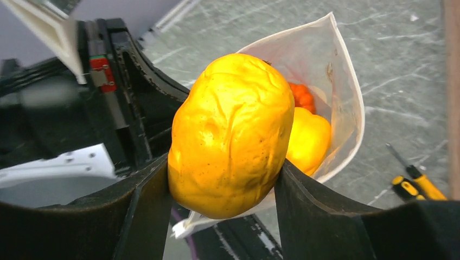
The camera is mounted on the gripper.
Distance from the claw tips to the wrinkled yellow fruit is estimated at 2 inches.
